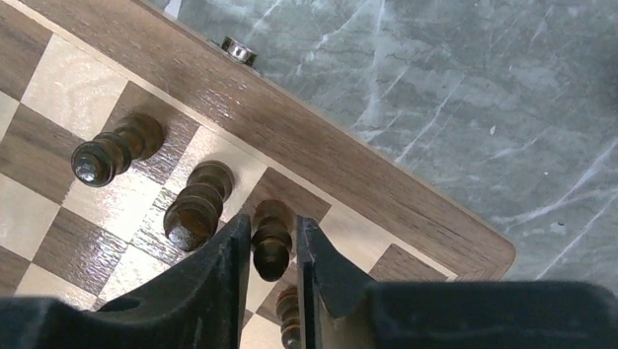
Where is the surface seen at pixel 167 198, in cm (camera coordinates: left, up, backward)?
(5.7, -1.0, -17.0)

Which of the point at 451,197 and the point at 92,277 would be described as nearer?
the point at 92,277

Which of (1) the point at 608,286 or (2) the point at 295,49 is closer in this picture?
(2) the point at 295,49

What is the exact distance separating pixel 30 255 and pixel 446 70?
0.19m

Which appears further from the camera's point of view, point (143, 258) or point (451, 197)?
point (451, 197)

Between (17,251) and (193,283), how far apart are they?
5.13 inches

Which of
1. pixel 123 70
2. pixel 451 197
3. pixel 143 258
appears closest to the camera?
pixel 123 70

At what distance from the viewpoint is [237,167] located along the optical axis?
0.17 metres

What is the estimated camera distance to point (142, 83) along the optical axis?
0.16 meters

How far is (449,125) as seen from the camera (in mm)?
194

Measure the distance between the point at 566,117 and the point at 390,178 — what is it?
9.0 cm

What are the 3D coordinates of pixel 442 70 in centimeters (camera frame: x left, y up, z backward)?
(-5.7, 4.5, -18.6)

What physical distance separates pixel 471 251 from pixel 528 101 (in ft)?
0.23

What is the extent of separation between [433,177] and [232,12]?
0.12 metres

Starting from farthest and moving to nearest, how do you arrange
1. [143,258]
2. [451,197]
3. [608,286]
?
[608,286] > [451,197] > [143,258]

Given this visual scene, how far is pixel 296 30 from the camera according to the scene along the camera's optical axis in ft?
0.58

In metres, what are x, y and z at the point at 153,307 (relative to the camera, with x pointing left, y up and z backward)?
(0.026, -0.022, -0.071)

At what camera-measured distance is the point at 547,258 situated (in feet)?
0.71

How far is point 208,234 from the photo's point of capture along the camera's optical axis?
122mm

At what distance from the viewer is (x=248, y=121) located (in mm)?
163

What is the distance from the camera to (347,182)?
0.17m

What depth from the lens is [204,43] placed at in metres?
0.15

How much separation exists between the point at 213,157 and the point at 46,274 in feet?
0.29
